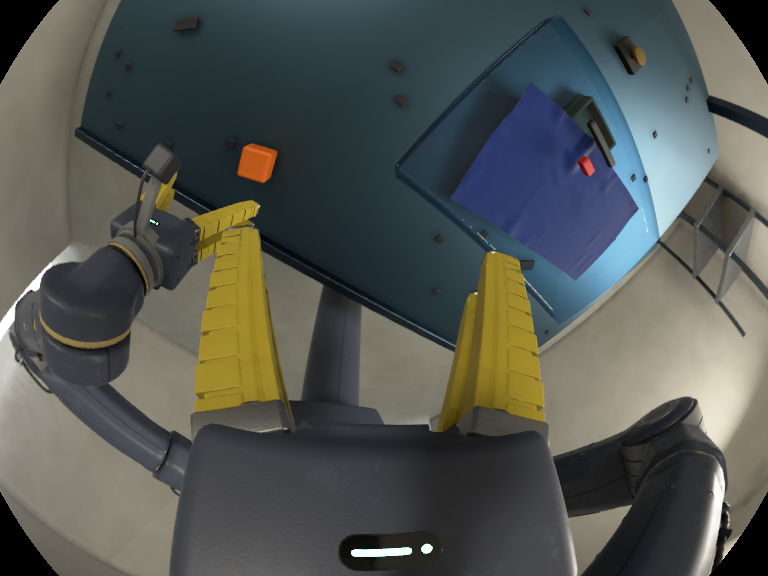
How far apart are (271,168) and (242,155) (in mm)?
60

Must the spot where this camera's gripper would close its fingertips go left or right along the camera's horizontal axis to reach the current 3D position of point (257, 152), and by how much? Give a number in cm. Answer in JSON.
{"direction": "left", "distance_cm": 20.6}

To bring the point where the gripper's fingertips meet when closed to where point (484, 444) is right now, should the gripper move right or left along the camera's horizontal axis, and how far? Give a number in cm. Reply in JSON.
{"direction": "right", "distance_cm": 3.0}

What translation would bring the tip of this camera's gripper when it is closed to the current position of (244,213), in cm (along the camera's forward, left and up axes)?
(13.0, 16.1, 7.8)

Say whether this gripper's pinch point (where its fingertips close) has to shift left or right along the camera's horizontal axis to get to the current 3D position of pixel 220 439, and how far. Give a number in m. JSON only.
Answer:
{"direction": "left", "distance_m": 0.028}

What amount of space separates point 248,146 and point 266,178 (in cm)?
6.9

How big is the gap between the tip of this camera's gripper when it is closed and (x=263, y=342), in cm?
8.6

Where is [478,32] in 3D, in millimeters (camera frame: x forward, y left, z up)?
(268, -158, 428)

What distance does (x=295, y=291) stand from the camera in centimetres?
168.2

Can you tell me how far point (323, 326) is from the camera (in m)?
0.726

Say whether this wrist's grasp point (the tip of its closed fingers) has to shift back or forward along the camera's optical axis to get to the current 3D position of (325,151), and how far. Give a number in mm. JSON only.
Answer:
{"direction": "forward", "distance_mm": 263}

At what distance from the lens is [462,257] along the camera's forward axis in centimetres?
56.1

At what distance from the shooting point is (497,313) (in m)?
0.095

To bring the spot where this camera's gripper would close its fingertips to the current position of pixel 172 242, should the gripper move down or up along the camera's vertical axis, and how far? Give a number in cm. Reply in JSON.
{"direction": "up", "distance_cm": 2.9}

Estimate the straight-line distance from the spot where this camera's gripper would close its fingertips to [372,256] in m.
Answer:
0.410

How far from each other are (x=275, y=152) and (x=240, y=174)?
0.241ft

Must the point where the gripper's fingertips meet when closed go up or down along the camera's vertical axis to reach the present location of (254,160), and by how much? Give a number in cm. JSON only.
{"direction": "up", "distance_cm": 20.6}

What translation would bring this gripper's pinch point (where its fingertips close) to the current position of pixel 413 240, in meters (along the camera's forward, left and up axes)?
(0.385, -0.068, 0.086)

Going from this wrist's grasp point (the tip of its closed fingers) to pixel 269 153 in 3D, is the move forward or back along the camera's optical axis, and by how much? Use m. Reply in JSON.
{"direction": "forward", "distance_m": 0.225}

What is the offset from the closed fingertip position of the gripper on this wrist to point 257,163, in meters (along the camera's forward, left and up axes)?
(0.230, 0.209, 0.201)
